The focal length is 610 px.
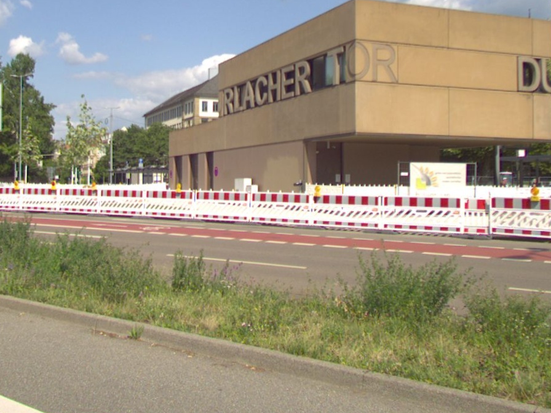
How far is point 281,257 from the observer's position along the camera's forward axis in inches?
480

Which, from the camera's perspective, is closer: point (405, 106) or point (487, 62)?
point (405, 106)

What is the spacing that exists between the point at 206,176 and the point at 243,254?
77.2 feet

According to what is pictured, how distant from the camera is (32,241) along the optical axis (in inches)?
330

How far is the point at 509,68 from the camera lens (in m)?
25.1

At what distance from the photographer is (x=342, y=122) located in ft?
74.5

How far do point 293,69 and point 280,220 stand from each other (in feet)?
28.5

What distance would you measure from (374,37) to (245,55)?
930cm

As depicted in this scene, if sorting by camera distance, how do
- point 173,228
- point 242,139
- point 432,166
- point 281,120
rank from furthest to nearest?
point 242,139 > point 281,120 > point 432,166 > point 173,228

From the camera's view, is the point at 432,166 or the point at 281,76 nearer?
the point at 432,166

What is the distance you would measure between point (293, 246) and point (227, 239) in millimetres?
1869

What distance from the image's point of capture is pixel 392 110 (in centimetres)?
2270

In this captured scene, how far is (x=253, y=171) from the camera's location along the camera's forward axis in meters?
29.5

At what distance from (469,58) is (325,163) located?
6555 millimetres

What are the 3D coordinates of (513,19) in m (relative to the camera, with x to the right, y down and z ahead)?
(9.06, -7.06, 25.17)

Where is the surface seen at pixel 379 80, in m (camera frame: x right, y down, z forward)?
(3.62, -4.36, 22.47)

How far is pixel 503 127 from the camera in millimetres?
25065

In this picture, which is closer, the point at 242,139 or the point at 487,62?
the point at 487,62

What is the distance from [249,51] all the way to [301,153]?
6974 mm

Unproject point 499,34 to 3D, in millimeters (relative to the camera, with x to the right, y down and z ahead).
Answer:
(8407, -6437, 24800)

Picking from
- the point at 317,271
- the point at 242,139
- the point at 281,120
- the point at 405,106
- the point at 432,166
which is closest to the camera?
the point at 317,271

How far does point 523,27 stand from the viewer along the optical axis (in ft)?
83.6

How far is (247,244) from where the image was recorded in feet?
45.6
